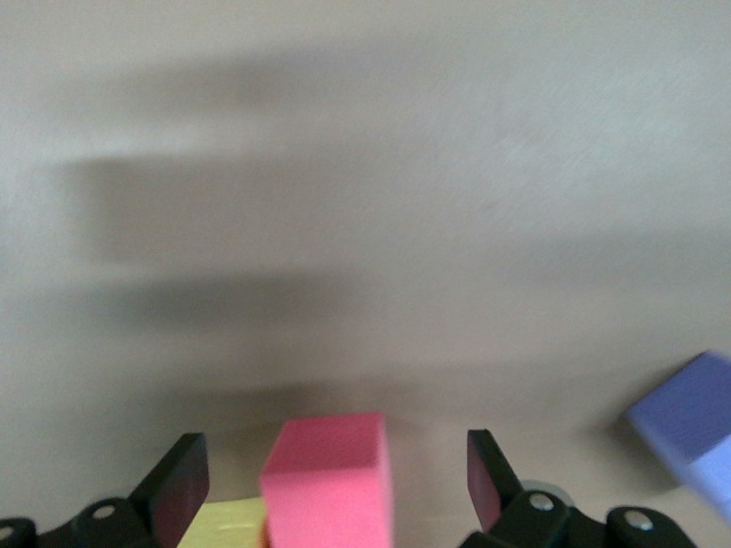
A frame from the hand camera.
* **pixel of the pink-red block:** 328,478
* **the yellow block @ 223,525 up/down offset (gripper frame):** down by 97mm
